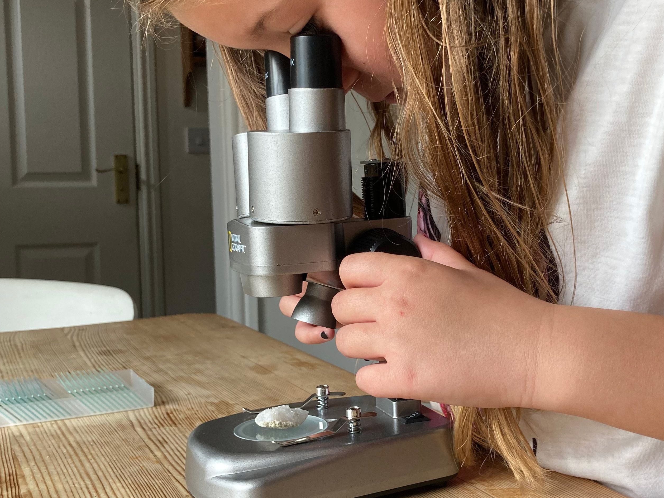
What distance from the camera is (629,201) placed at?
55 centimetres

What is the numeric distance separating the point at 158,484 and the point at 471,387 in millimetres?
261

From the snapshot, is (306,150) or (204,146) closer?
(306,150)

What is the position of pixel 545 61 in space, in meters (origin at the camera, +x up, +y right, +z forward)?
(0.14, 0.15, 0.54)

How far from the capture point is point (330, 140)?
508 millimetres

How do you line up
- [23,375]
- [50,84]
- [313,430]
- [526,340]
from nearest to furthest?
[526,340]
[313,430]
[23,375]
[50,84]

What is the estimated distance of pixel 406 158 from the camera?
59 centimetres

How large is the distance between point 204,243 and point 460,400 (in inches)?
130

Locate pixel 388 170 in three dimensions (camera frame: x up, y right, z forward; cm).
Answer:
(6, 5, 61)

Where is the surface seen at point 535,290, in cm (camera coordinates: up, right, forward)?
(-3, 16, 58)

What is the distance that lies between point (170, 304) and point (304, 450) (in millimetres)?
3246

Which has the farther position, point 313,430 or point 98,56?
point 98,56

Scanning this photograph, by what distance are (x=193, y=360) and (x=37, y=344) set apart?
0.92 ft

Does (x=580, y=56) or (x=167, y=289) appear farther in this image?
(x=167, y=289)

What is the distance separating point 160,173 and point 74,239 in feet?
1.60

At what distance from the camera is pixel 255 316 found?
2699 mm

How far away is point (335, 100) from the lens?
0.52m

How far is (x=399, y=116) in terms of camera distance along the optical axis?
624mm

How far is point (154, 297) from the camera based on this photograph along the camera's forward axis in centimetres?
362

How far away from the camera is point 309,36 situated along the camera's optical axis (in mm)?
529

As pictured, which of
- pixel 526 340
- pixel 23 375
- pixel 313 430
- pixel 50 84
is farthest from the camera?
pixel 50 84

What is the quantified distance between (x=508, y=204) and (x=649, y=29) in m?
0.16

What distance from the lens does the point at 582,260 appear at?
59 centimetres
